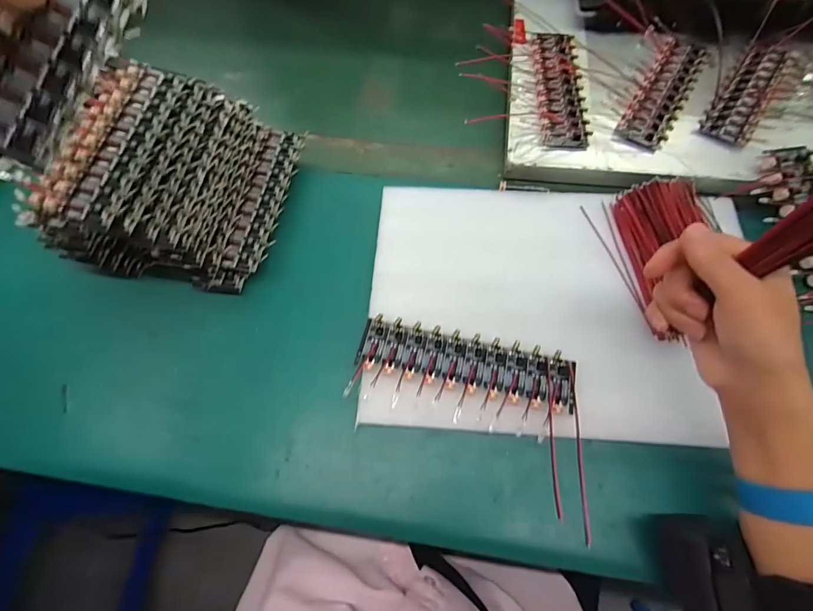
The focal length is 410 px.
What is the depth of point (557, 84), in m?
0.412
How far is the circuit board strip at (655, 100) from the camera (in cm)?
41.2
